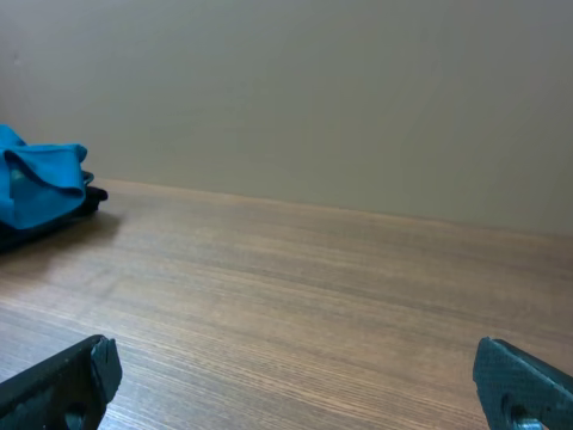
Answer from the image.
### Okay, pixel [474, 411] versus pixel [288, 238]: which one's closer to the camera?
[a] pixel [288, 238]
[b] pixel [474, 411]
[b]

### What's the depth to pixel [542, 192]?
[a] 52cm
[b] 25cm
[a]

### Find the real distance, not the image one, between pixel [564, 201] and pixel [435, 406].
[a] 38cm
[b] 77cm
[a]

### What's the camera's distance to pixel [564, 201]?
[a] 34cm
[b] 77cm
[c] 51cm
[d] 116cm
[c]

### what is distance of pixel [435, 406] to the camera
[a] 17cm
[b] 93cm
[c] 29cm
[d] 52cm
[c]

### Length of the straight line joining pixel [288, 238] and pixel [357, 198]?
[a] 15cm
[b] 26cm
[a]

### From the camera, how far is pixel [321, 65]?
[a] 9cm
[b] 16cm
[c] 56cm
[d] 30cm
[c]

